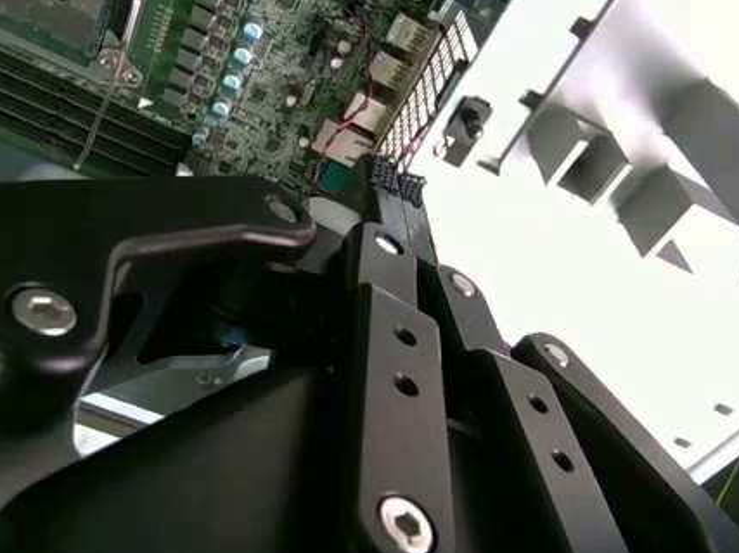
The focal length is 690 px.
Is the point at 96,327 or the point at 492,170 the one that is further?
the point at 492,170

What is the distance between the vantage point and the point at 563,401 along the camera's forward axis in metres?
0.121

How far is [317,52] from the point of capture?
324mm

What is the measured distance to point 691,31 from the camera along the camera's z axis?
0.340 metres

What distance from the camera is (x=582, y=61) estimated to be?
1.140 feet

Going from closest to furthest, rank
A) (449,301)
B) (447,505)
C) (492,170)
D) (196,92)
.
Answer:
(447,505), (449,301), (196,92), (492,170)

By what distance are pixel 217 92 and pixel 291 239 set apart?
24.7 cm

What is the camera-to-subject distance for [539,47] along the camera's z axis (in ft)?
0.586

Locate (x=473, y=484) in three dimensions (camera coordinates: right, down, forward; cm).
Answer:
(1.4, 2.8, 9.3)

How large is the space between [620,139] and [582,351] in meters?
0.150

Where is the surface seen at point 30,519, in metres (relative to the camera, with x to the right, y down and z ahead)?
(-0.029, 0.021, 0.056)

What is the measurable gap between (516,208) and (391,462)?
13.30 inches

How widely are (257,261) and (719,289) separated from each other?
39.3 cm

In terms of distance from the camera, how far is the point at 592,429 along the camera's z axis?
117 millimetres

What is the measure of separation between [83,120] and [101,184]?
27.9 cm

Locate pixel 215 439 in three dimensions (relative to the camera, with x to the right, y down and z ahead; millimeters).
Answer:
(-17, 18, 75)

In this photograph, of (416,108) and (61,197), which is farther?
(416,108)

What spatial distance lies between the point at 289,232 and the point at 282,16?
0.235 meters

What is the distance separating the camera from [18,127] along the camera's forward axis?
0.346 meters

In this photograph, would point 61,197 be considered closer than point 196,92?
Yes

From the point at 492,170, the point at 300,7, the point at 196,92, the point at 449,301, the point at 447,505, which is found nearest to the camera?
the point at 447,505

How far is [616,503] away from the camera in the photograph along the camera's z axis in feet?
0.364

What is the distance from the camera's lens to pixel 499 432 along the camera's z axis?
0.324 ft
